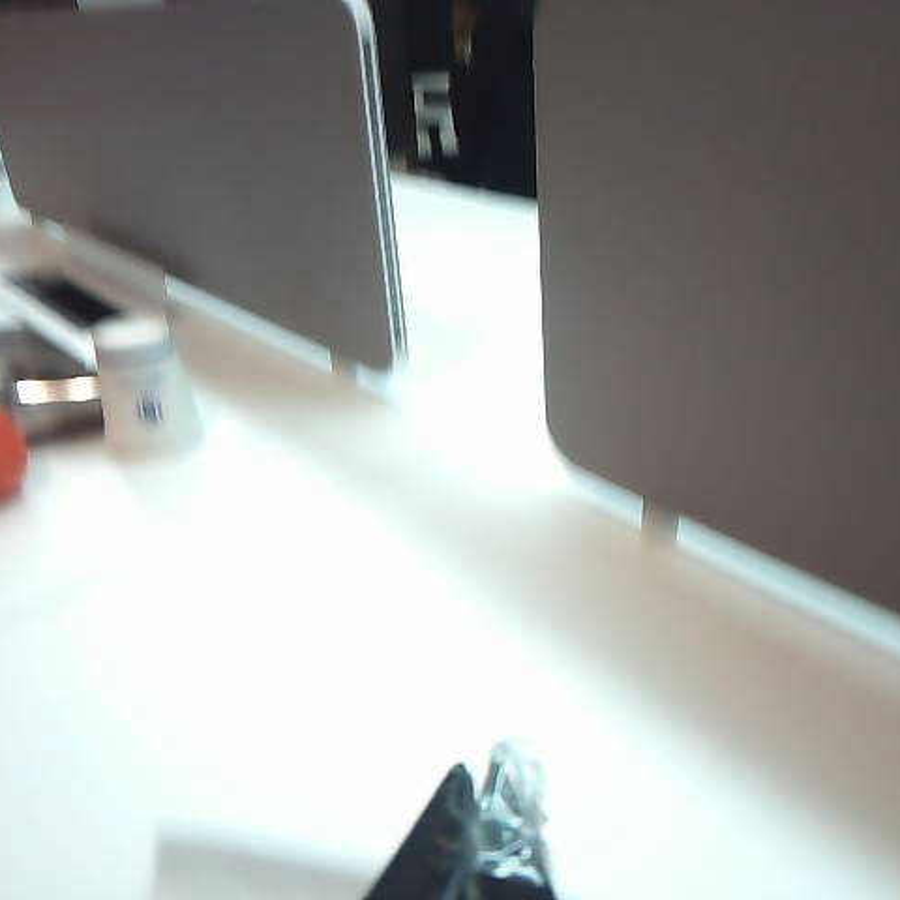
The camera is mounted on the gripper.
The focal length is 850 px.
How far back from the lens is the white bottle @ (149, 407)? approximately 661 millimeters
